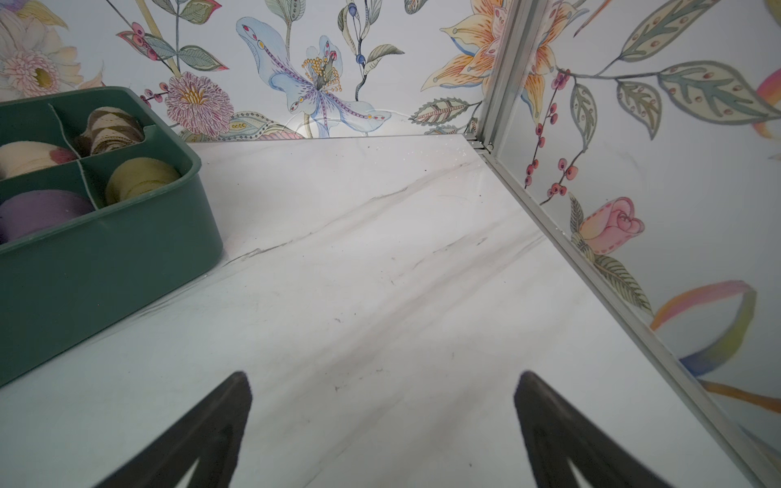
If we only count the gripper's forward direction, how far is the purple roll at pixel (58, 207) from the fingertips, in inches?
Something like 4.4 inches.

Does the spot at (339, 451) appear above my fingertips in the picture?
No.

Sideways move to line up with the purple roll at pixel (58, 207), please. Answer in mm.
Estimate: 215 millimeters to the left.

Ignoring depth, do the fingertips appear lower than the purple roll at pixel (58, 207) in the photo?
Yes.

